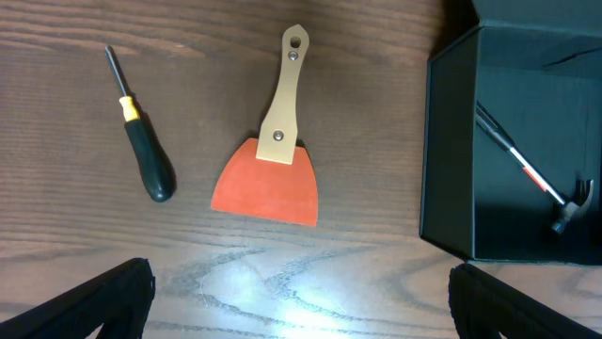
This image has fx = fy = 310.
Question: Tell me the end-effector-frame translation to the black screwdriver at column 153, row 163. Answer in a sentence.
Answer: Move the gripper 131 millimeters left, 40 millimeters down and 171 millimeters forward.

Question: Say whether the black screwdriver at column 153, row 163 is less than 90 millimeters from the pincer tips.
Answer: no

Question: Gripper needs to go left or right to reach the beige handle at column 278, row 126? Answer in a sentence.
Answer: For the beige handle at column 278, row 126, it's left.

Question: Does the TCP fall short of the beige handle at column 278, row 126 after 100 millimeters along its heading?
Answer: yes

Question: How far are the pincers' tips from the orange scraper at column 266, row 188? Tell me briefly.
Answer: Estimated at 187 millimeters.

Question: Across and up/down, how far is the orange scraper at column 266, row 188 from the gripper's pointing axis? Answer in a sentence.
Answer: To line the gripper up with the orange scraper at column 266, row 188 in its own frame, it should move 33 millimeters left and 66 millimeters down.

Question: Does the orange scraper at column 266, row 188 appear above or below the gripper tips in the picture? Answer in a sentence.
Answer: The orange scraper at column 266, row 188 appears above the gripper tips in the picture.

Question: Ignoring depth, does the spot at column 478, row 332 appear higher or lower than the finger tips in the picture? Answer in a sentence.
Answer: The spot at column 478, row 332 is lower in the picture.

